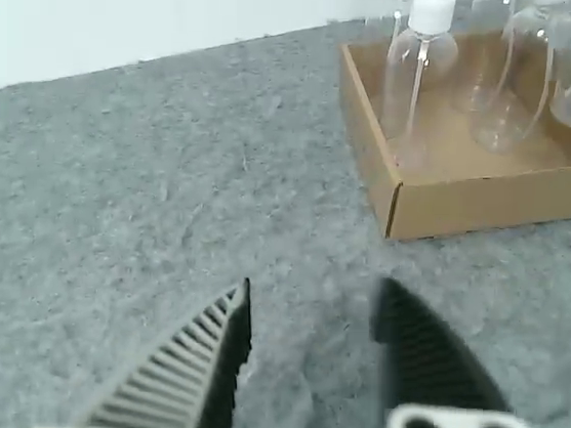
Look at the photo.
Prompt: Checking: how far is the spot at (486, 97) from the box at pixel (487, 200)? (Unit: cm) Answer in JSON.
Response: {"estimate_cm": 14.7}

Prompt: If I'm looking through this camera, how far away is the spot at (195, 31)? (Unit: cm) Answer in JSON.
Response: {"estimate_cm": 46.8}

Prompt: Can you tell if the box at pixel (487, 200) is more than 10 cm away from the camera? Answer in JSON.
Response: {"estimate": true}

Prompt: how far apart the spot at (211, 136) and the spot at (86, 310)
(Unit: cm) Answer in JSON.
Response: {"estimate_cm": 16.0}

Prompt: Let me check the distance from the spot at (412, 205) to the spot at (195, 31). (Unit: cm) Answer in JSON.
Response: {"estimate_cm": 31.6}

